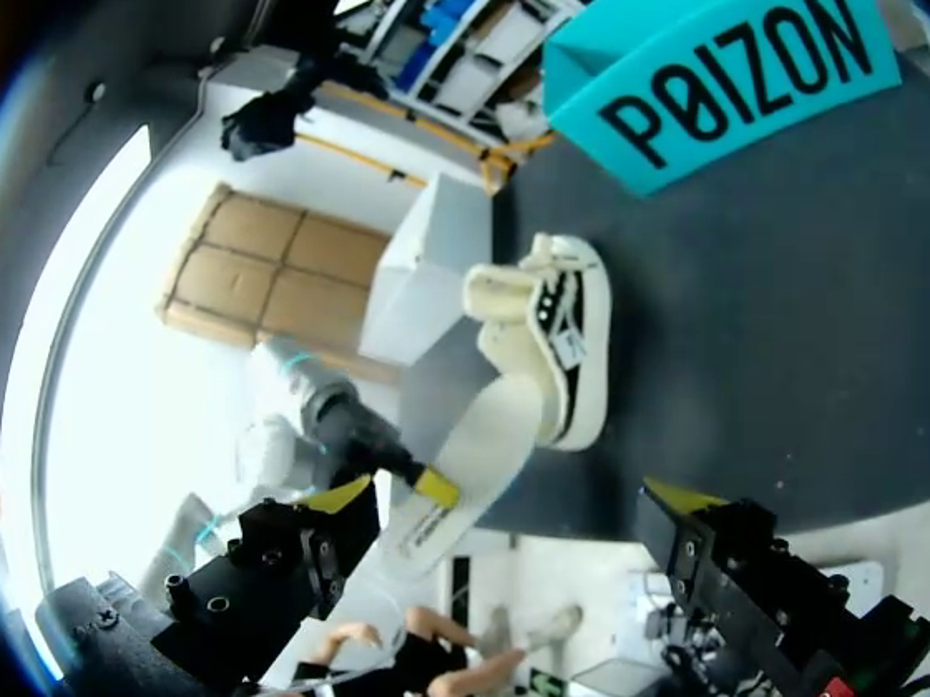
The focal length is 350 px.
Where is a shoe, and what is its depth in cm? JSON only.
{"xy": [543, 309], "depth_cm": 33.2}
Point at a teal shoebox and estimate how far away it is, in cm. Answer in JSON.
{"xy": [686, 107], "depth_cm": 23.2}
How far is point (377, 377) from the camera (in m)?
1.608
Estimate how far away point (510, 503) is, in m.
0.430
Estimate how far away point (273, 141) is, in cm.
107.1
